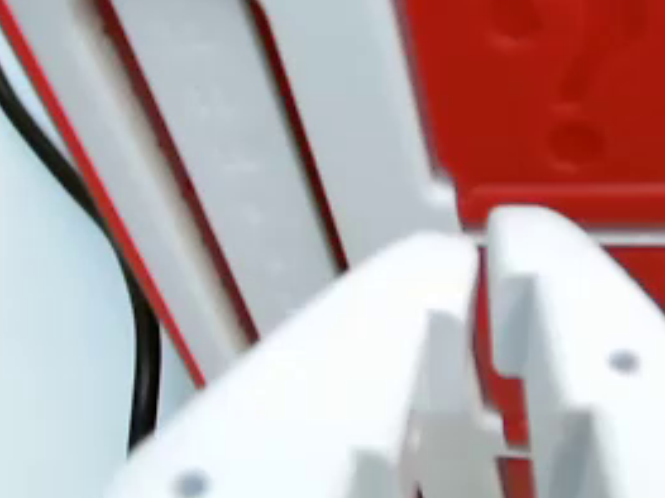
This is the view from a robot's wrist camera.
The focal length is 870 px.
Pixel (112, 261) is how far from the camera in inches? -> 8.1 in
depth from camera for pixel (140, 211)
(Unit: inches) -> 4.3 in
does pixel (120, 408) exceed 20 in in distance from the camera -> no
If I'm looking through this camera, how far away is pixel (494, 36) in inches? -> 3.2 in
What's the z-distance of pixel (635, 61) from the camera in inches? -> 3.1 in
How far away does pixel (286, 254) sit from the point where this was shot in inches? -> 4.4 in
How far away from the viewer does pixel (623, 16) sit in inches? -> 3.0 in
